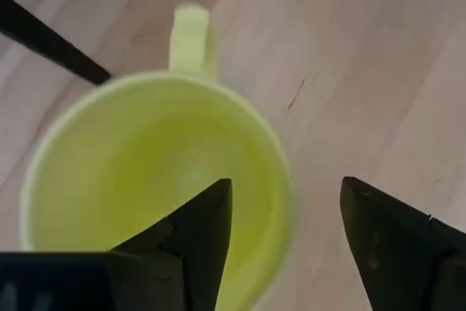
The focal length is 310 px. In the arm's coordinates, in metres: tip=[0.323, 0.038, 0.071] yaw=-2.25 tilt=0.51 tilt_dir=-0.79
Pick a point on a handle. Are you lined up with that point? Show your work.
Handle: at (193, 55)
Spot straight below the gripper: (281, 195)
Gap right in the picture ≈ -0.032 m
Gap up in the picture ≈ 0.051 m
Picture right, in the arm's axes = (cos(yaw), sin(yaw)) = (cos(-2.25), sin(-2.25)) = (-0.628, -0.778)
Picture up, in the arm's axes = (-sin(yaw), cos(yaw)) = (0.778, -0.628)
Move = gap right × picture right + gap up × picture up = -0.032 × (-0.628, -0.778) + 0.051 × (0.778, -0.628) = (0.060, -0.007) m
Goal = tip + move = (0.323, 0.038) + (0.060, -0.007) = (0.383, 0.031) m
Distance to move = √(0.060² + (-0.007)²) = 0.060 m
Lined up (within 0.02 m)? 0.060 ≥ 0.02, so no
